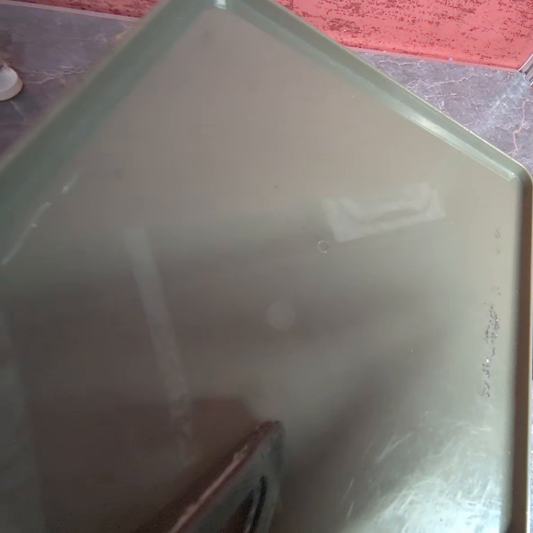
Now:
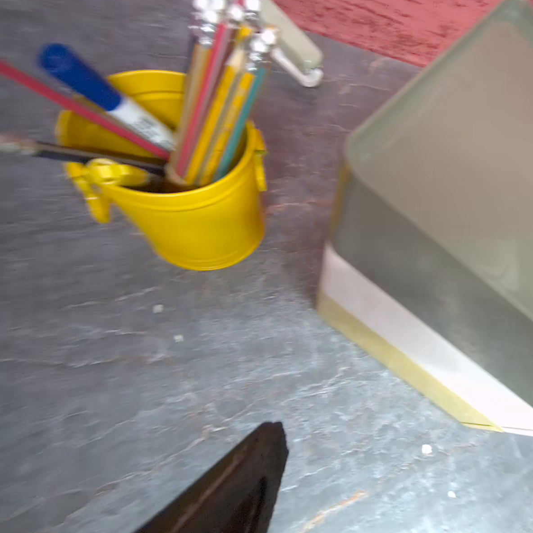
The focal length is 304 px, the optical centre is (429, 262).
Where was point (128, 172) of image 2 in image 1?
out of view
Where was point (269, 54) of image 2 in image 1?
out of view
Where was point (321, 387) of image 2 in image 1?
hidden
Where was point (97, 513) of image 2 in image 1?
out of view
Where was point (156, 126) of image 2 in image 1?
out of view
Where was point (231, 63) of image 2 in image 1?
out of view
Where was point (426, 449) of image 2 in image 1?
hidden
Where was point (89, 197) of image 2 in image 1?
out of view
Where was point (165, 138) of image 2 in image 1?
out of view
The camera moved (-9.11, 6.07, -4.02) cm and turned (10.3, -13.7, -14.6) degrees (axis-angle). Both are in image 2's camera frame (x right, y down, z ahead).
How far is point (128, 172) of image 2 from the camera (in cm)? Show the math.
Same point in image 1: out of view, so can't triangulate
Depth by eye ≈ 16.4 cm
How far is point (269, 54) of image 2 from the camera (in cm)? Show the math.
Same point in image 1: out of view, so can't triangulate
Depth by eye ≈ 17.8 cm
